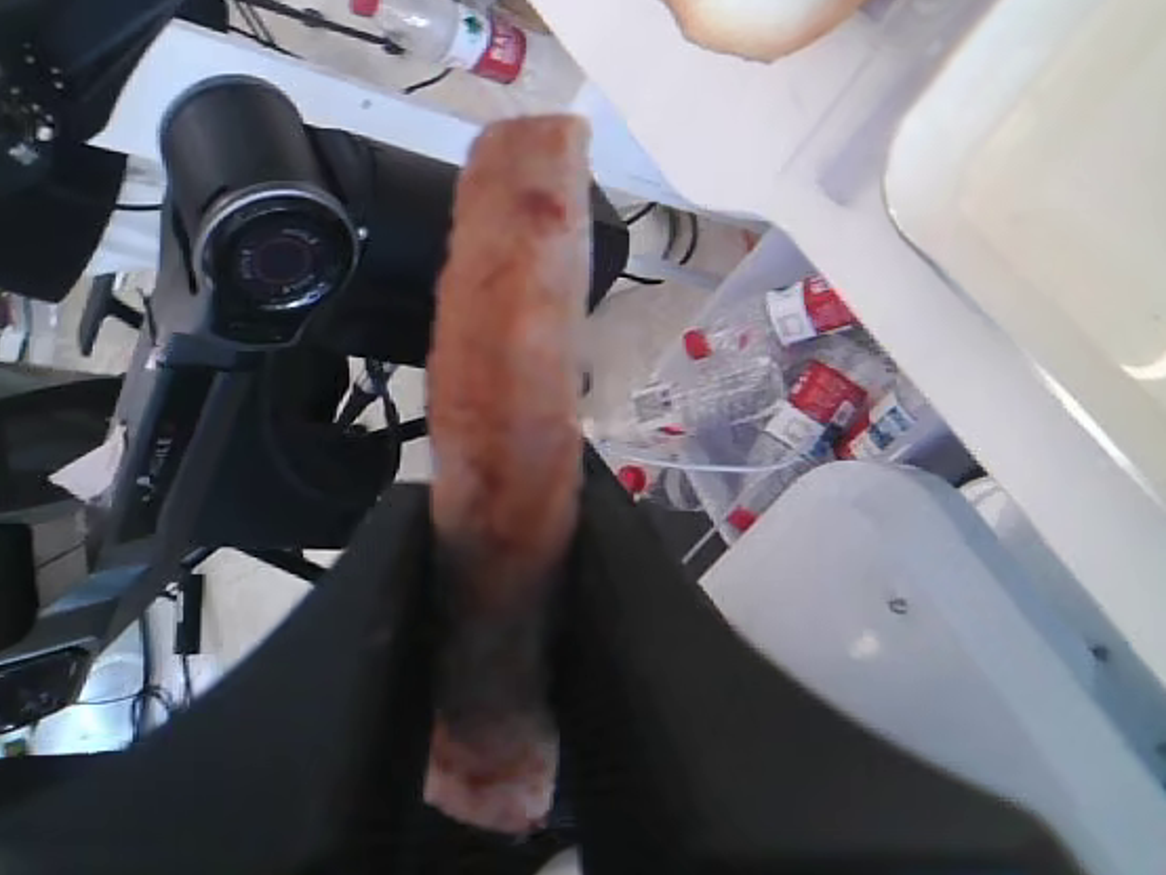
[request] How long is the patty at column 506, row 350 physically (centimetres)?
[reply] Approximately 8.0 centimetres.
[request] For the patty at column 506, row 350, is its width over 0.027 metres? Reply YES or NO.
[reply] NO.
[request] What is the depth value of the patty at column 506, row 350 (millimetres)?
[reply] Estimated at 101 millimetres.
